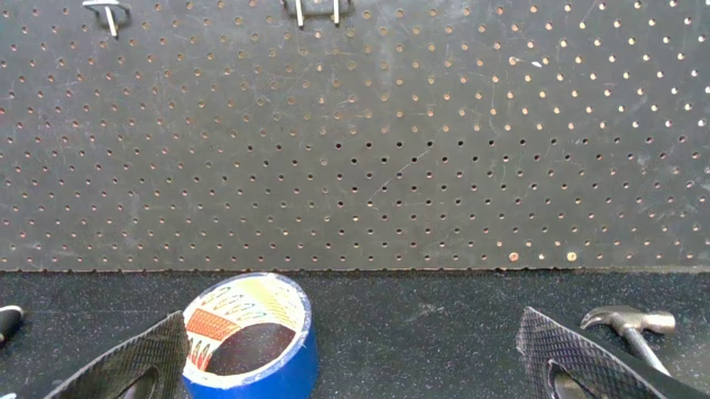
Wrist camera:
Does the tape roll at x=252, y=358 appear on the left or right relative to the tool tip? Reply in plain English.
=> With respect to the fingers, the tape roll at x=252, y=358 is located on the left.
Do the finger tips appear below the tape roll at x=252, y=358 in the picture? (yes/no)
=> No.
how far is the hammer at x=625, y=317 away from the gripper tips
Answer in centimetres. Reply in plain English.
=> The distance separating the hammer at x=625, y=317 from the fingertips is 26.3 centimetres.
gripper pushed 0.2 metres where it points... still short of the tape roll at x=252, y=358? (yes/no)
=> no
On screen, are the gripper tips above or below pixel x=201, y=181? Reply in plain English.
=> The gripper tips appear below pixel x=201, y=181 in the photo.
